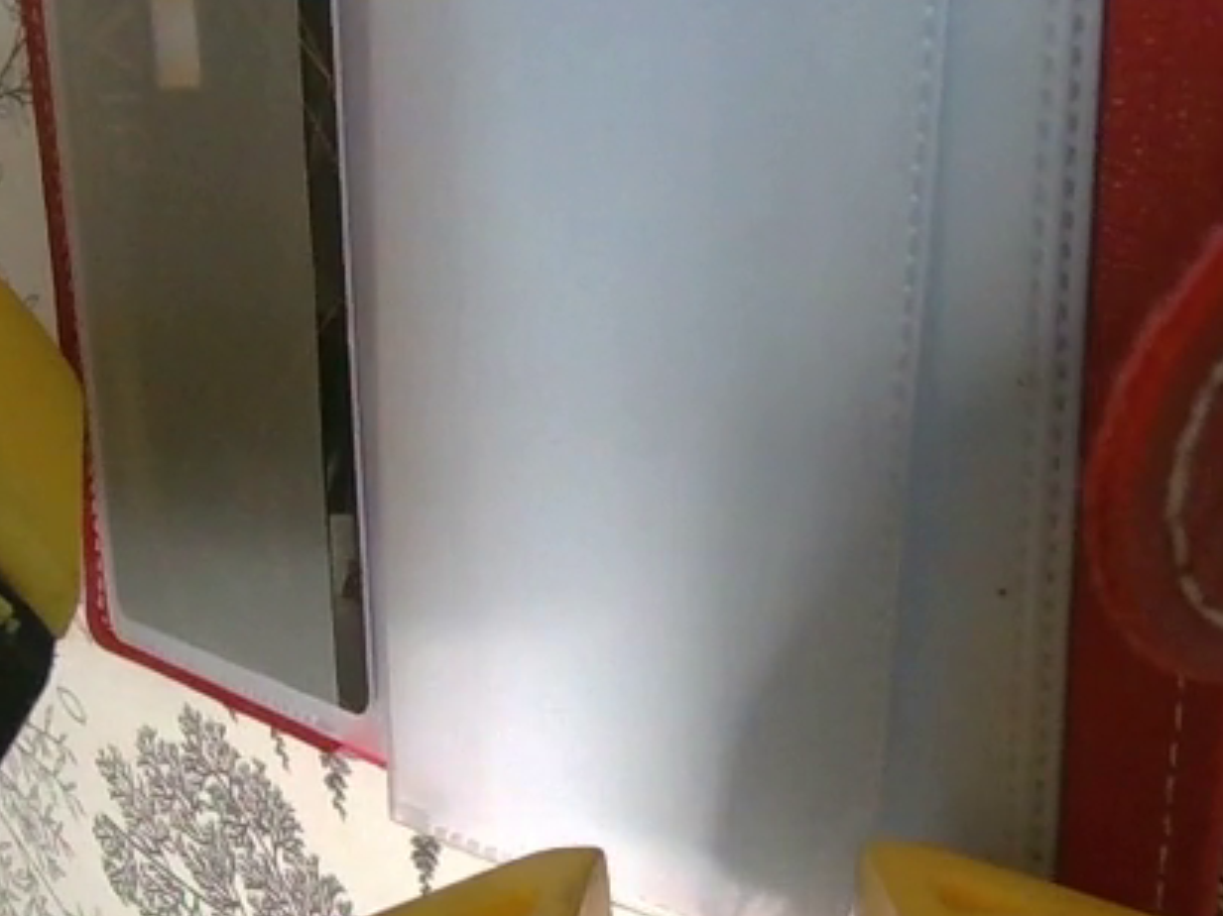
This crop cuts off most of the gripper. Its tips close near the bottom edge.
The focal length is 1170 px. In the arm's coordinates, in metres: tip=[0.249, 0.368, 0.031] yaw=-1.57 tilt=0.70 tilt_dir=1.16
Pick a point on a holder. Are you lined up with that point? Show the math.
Holder: pixel (1215, 96)
Going straight down, the gripper lands at: (809, 841)
Error right in the picture ~ 0.031 m
Error up in the picture ~ 0.060 m
Picture right, in the arm's axes = (cos(yaw), sin(yaw)) = (cos(-1.57), sin(-1.57)) = (0.001, -1.000)
Picture up, in the arm's axes = (-sin(yaw), cos(yaw)) = (1.000, 0.001)
Move = error right * picture right + error up * picture up = 0.031 * (0.001, -1.000) + 0.060 * (1.000, 0.001) = (0.060, -0.031) m
Goal = tip + move = (0.249, 0.368) + (0.060, -0.031) = (0.309, 0.337) m
Length of the move = sqrt(0.060**2 + (-0.031)**2) = 0.068 m
Lined up (within 0.02 m)? 0.068 >= 0.02, so no
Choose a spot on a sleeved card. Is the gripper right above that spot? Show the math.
Sleeved card: pixel (206, 278)
Going straight down, the gripper lands at: (809, 841)
Error right in the picture ~ -0.080 m
Error up in the picture ~ 0.049 m
Picture right, in the arm's axes = (cos(yaw), sin(yaw)) = (cos(-1.57), sin(-1.57)) = (0.001, -1.000)
Picture up, in the arm's axes = (-sin(yaw), cos(yaw)) = (1.000, 0.001)
Move = error right * picture right + error up * picture up = -0.080 * (0.001, -1.000) + 0.049 * (1.000, 0.001) = (0.049, 0.080) m
Goal = tip + move = (0.249, 0.368) + (0.049, 0.080) = (0.298, 0.448) m
Length of the move = sqrt(0.049**2 + 0.080**2) = 0.094 m
Lined up (within 0.02 m)? 0.094 >= 0.02, so no
